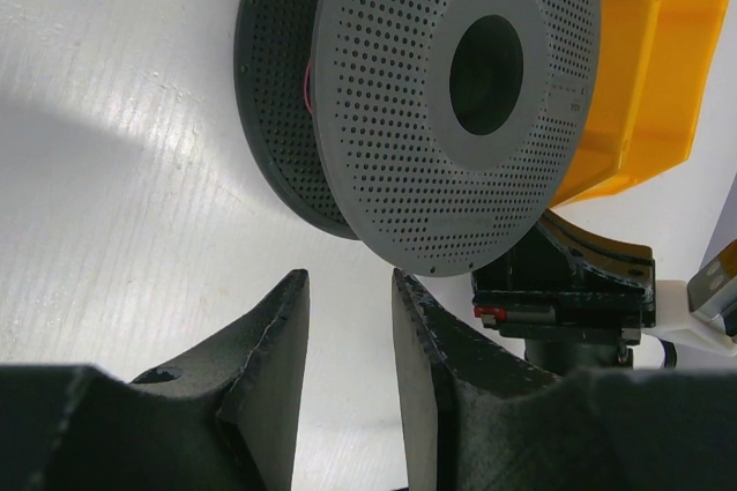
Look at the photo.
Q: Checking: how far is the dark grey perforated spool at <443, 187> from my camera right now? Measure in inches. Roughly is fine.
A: Around 9 inches.
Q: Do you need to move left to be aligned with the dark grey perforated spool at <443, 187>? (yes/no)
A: no
